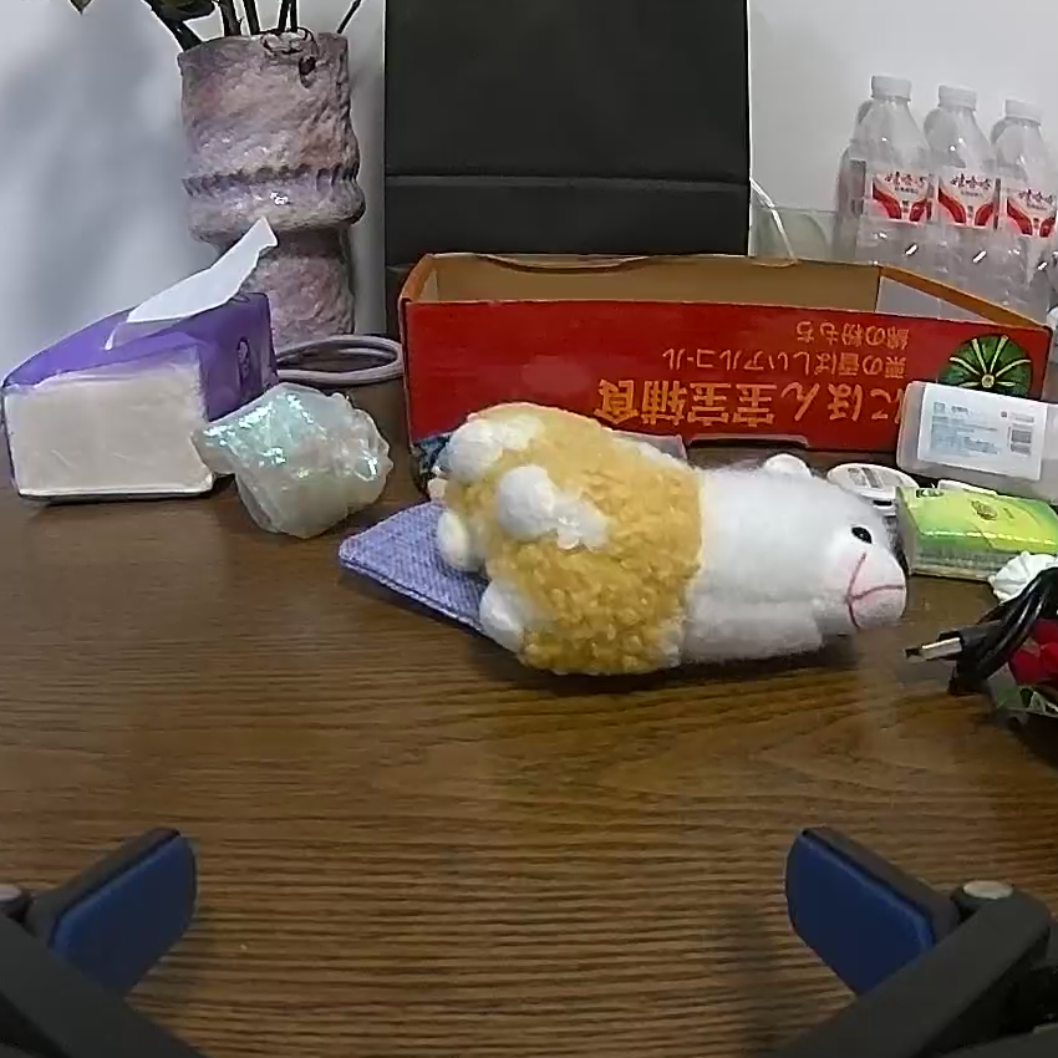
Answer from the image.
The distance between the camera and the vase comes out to 556mm.
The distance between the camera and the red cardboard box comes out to 406mm.
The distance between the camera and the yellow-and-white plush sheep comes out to 218mm.
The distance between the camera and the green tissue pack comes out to 294mm.
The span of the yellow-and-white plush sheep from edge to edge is 54mm.
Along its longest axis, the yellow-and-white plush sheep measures 136mm.
